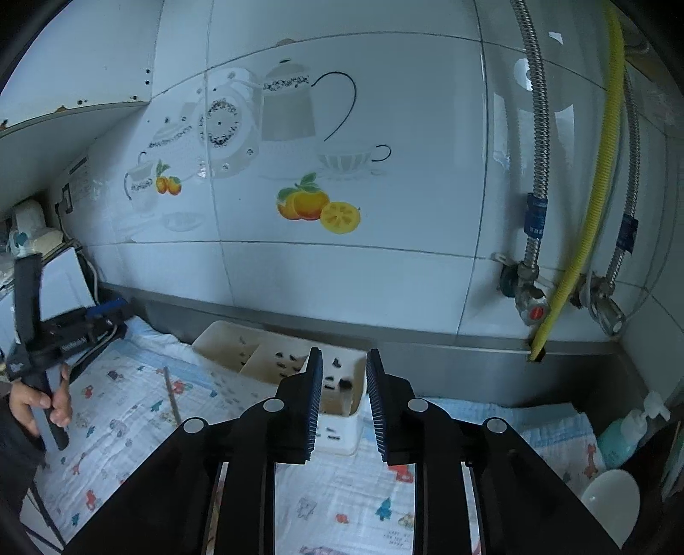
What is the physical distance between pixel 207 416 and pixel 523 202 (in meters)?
0.501

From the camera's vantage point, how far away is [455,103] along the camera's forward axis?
0.193m

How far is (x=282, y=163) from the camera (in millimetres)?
268

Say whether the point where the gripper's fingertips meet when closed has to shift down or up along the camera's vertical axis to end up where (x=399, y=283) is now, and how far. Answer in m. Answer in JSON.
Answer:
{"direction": "up", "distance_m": 0.045}

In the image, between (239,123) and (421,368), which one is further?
(421,368)

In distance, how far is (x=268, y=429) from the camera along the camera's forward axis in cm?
6.5

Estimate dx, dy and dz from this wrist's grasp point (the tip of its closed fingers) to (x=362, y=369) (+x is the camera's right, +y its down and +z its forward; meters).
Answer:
(0.020, 0.043, 0.124)

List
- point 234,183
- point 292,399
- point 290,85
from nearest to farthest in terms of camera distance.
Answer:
point 292,399
point 290,85
point 234,183

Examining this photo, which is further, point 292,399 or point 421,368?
point 421,368

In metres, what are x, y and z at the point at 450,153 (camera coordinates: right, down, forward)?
(0.110, -0.137, 0.222)

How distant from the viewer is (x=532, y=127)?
0.178m

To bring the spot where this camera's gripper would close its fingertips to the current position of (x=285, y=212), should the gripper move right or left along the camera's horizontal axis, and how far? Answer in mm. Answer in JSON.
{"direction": "left", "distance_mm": 67}

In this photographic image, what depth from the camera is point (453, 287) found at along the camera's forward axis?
292 millimetres

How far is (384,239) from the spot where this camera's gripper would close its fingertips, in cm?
18.8

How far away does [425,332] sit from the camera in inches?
12.91

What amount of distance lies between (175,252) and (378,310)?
0.339m

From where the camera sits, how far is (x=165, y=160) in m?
0.295

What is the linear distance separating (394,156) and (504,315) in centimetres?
23.5

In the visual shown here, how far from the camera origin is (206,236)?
342 mm

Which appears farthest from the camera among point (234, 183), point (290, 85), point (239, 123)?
point (234, 183)

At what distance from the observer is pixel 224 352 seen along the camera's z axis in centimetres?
30.4

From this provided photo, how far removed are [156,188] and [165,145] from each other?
74 millimetres

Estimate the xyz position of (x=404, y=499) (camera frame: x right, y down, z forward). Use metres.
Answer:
(0.073, 0.242, 0.227)

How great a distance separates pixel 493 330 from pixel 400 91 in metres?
0.306

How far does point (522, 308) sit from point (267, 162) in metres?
0.315

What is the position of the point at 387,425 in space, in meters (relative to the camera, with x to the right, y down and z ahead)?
(0.015, 0.042, 0.074)

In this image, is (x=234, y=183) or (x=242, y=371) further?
(x=234, y=183)
